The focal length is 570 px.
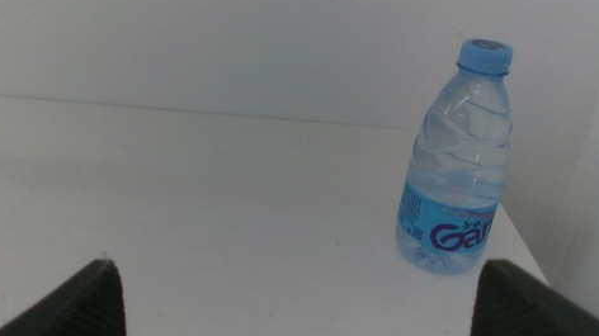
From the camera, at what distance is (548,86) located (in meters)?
0.62

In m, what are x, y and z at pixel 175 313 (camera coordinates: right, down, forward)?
(-0.078, 0.091, 0.358)

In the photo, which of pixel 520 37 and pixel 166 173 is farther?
pixel 520 37

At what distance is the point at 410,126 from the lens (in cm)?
64.5

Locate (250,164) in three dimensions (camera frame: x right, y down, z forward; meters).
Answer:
(-0.047, -0.004, 0.545)

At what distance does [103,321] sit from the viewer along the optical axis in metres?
0.10

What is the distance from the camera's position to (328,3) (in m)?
0.57

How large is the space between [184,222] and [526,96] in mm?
394

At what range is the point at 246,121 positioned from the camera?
2.071 ft

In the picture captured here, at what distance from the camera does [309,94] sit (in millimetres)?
623

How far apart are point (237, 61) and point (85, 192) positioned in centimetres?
22.0

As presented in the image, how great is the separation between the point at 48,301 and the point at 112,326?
0.057 ft

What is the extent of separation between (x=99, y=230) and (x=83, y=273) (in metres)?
0.34

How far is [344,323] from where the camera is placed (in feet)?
1.22

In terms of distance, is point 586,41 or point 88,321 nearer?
point 88,321

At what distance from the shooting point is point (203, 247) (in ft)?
1.38

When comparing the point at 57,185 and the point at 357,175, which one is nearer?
the point at 57,185
